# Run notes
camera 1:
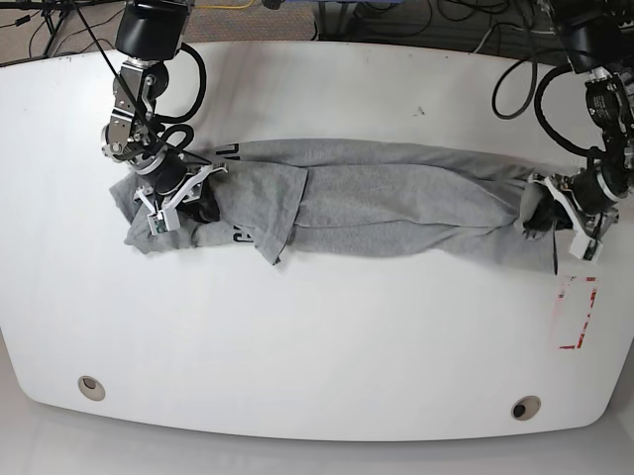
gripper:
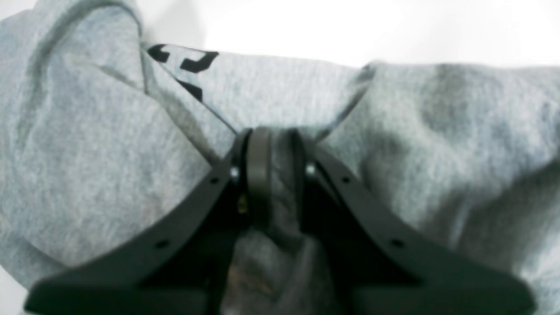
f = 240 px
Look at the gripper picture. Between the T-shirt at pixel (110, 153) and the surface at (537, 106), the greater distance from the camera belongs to the T-shirt at pixel (110, 153).
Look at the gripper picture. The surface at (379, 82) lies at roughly 4.7 in from the camera.
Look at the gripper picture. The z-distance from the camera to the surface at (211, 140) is 5.1 in.
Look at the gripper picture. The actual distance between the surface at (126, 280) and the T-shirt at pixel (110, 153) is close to 4.0 in.
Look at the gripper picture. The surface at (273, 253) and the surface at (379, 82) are 3.8 in apart.
